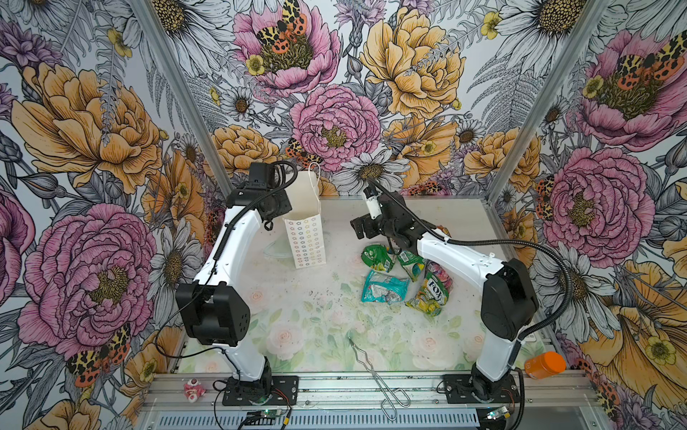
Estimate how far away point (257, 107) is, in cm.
94.7
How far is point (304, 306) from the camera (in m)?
0.914
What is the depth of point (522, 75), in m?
0.875
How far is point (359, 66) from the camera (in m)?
0.860
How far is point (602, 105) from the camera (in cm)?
72.8
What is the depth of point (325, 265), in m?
1.014
